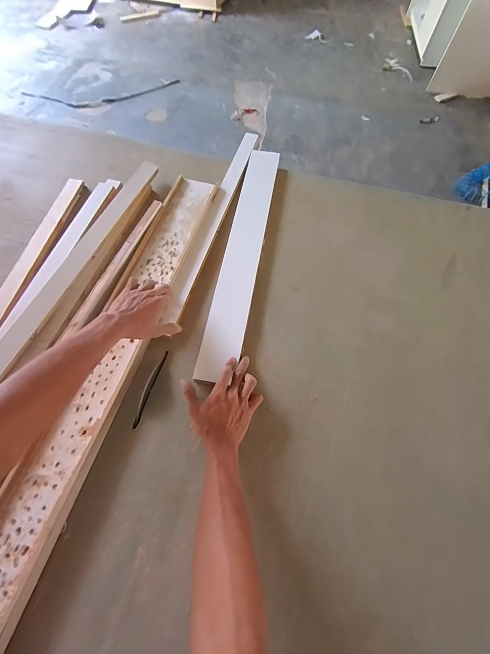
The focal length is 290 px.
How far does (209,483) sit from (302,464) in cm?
18.1

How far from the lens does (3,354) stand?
544 millimetres

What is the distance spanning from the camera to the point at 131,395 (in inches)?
22.31

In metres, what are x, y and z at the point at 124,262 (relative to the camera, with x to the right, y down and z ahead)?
(-0.273, -0.146, 0.658)

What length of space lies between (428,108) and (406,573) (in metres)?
2.77

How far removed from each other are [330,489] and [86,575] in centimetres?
41.0

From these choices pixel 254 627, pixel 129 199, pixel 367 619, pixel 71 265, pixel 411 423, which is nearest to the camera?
pixel 254 627

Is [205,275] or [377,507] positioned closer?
[377,507]

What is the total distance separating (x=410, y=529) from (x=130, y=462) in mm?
487

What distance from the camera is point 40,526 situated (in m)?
0.46

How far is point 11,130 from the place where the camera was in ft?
2.84

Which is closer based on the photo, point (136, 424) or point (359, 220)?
point (136, 424)

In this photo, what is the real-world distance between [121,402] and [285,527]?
364 millimetres

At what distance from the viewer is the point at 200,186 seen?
2.525ft

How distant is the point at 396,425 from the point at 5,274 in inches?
35.10

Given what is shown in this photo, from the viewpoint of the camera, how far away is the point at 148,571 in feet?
1.45

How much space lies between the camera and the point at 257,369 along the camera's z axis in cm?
59.0

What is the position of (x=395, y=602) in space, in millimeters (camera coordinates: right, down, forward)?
(227, 414, 435)

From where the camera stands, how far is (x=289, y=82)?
2.23m

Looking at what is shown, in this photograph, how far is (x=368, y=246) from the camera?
28.45 inches

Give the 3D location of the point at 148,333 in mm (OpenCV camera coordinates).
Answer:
(-176, 12, 525)

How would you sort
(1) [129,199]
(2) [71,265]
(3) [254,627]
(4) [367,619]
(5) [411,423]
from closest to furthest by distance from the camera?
1. (3) [254,627]
2. (4) [367,619]
3. (5) [411,423]
4. (2) [71,265]
5. (1) [129,199]
